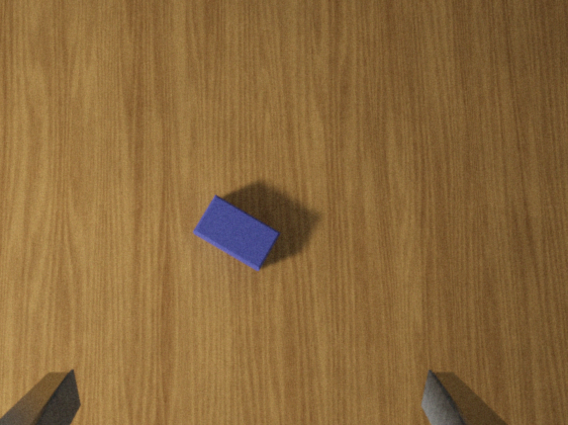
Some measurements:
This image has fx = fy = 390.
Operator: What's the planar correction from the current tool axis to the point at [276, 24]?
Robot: Right by 17 millimetres, up by 119 millimetres
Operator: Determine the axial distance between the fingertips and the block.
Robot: 123 millimetres
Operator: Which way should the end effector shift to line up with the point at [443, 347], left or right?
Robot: Right
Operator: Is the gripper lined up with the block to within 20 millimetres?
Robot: Yes
